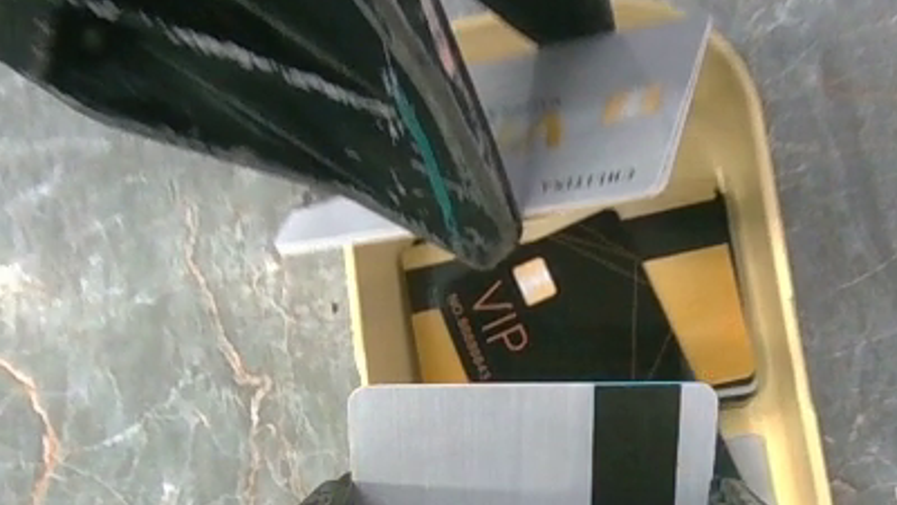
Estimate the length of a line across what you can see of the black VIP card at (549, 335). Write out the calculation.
Real size ~ 5.3 cm
Edge pixels: (465, 370), (654, 292)
Size in pixels = sqrt((654 - 465)**2 + (370 - 292)**2) = 204 px
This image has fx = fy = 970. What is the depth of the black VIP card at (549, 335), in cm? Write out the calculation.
Depth = focal length * real size / size in pixels = 970 * 5.3 / 204 = 25.2 cm
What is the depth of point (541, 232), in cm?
25.7
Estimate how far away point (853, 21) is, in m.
0.267
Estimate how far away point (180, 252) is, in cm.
28.5
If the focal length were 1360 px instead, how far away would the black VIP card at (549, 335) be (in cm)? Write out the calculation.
Depth = focal length * real size / size in pixels = 1360 * 5.3 / 204 = 35.3 cm
